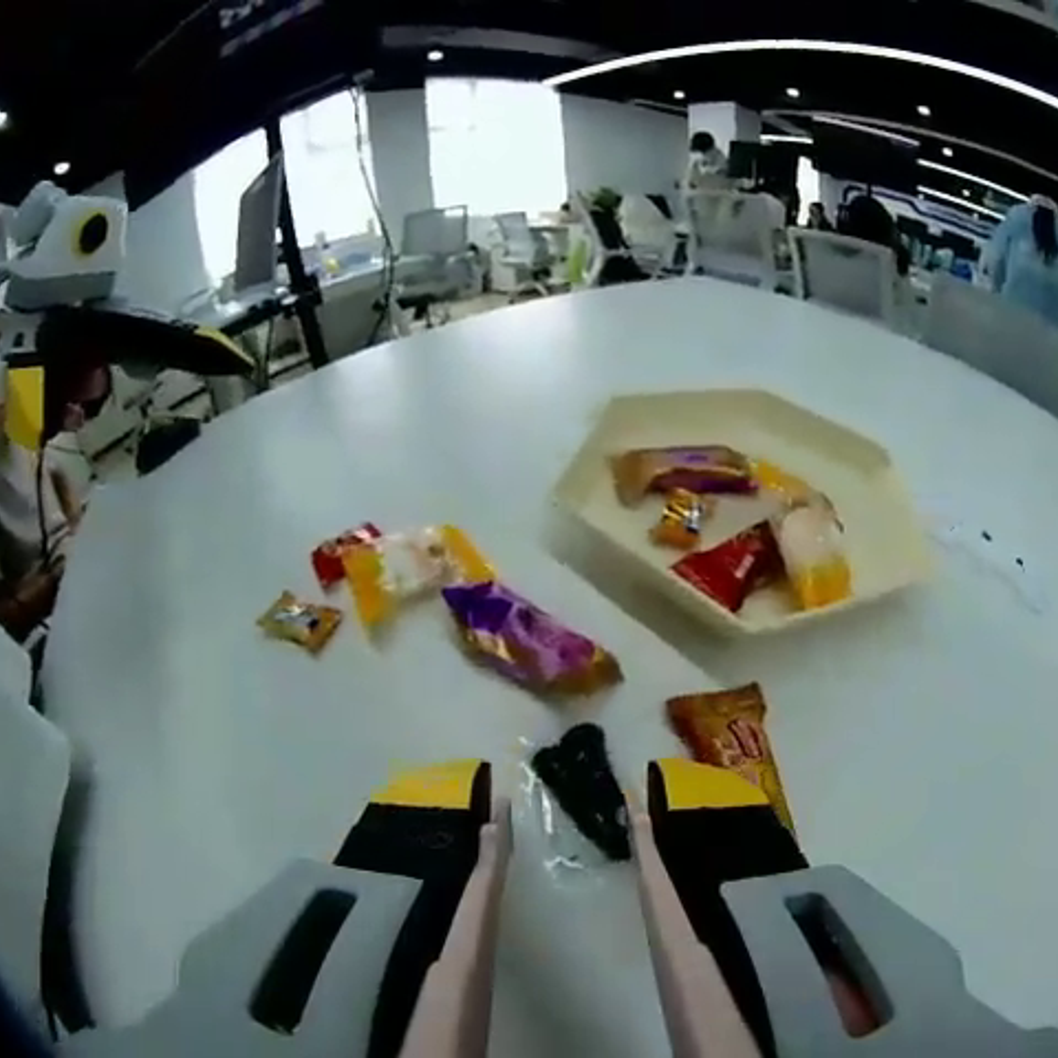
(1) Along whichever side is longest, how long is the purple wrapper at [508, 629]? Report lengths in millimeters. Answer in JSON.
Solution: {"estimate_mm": 70}
